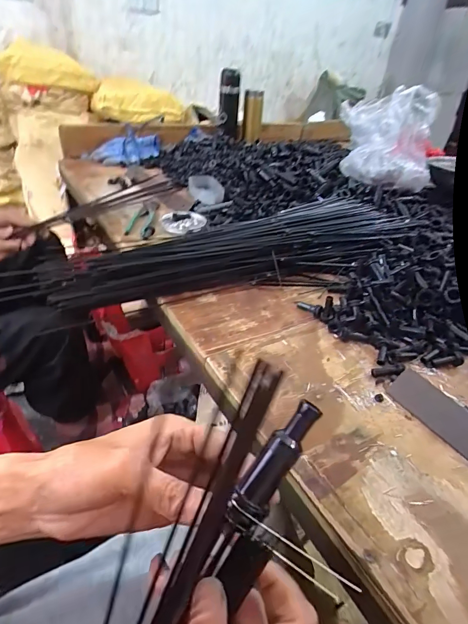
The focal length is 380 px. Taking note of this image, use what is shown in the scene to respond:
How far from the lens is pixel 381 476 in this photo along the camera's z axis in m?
0.350

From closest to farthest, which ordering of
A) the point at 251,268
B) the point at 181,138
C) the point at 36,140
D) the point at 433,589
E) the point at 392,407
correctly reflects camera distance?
the point at 433,589 → the point at 392,407 → the point at 251,268 → the point at 181,138 → the point at 36,140

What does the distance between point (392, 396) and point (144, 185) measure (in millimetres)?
710

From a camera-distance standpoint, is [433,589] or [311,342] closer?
[433,589]

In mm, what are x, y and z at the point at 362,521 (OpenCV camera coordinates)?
(107, 174, 315)

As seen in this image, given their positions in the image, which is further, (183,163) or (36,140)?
(36,140)

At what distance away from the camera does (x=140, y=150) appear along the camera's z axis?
1.072 meters

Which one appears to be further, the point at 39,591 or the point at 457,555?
the point at 39,591

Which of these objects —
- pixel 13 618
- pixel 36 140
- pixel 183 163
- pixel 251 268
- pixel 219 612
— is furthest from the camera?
pixel 36 140

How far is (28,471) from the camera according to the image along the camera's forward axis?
0.225 metres

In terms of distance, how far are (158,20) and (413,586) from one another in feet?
8.534

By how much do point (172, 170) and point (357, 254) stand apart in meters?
0.594

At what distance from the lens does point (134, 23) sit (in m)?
2.131

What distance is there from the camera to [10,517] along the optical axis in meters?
0.231

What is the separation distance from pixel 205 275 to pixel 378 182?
1.787 feet

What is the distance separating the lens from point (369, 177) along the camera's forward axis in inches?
35.06

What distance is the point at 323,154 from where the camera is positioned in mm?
1043

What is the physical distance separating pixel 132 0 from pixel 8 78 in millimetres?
791

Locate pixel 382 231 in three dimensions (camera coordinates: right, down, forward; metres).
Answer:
(0.266, -0.144, 0.676)

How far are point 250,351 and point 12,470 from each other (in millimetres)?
296

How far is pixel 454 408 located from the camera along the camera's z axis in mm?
396

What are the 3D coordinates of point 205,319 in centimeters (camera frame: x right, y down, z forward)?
(-3.9, 1.1, 52.4)

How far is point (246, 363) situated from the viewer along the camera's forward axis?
0.461 metres
